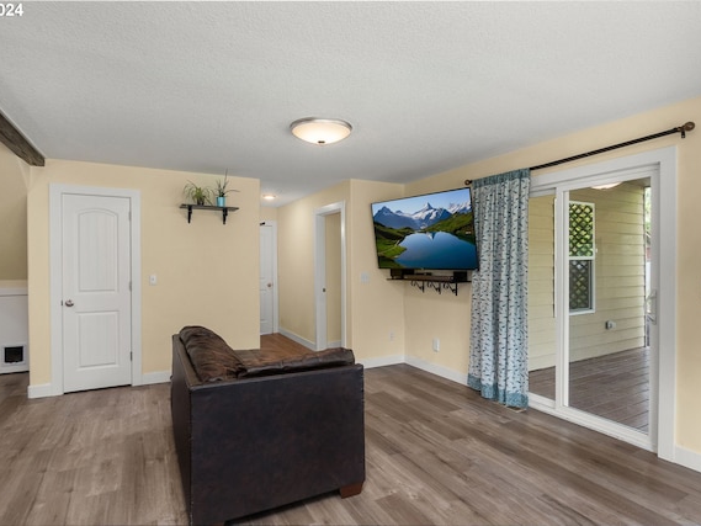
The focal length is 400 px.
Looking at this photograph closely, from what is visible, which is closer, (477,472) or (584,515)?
(584,515)

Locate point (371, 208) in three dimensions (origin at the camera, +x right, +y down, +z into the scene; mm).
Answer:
(264, -674, 4959)

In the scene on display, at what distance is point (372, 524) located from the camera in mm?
1996

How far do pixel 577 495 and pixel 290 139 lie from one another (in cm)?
313

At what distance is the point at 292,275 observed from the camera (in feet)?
22.2

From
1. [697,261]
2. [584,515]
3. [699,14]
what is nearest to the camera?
[699,14]

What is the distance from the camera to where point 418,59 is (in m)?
2.02

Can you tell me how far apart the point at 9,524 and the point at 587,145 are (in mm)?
4321

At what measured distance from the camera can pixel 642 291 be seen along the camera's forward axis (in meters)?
2.95

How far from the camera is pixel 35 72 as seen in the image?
2.17m

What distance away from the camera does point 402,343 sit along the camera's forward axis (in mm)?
5261

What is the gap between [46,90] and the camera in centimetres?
240

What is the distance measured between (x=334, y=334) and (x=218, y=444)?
4.19 meters

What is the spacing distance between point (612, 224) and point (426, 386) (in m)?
2.33

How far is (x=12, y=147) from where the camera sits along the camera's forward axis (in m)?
3.27

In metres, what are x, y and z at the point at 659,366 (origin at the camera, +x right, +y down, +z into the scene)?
(2.07, 0.69, 2.62)

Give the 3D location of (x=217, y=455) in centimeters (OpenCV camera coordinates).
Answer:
(-63, 91, 191)

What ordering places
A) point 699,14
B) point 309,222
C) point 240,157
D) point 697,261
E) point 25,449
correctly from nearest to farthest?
point 699,14 < point 697,261 < point 25,449 < point 240,157 < point 309,222

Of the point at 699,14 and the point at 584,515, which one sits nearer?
the point at 699,14

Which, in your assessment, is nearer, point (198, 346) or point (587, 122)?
point (198, 346)

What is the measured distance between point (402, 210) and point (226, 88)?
8.14 ft

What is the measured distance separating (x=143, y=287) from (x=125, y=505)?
2.58 m

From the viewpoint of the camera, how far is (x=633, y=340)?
3178 millimetres
